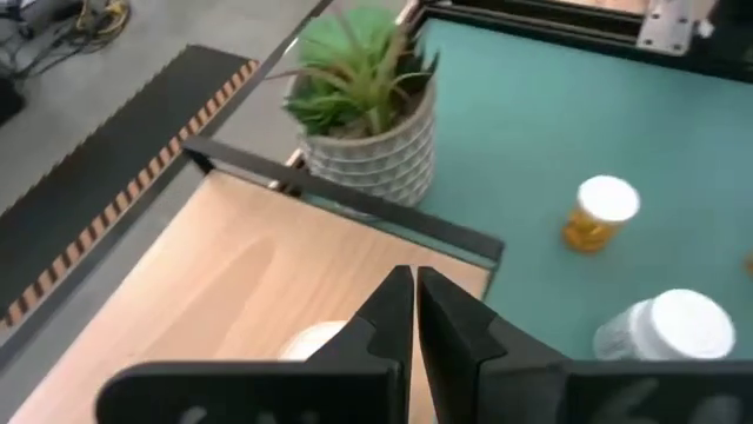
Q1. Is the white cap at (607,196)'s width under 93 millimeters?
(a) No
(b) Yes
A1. b

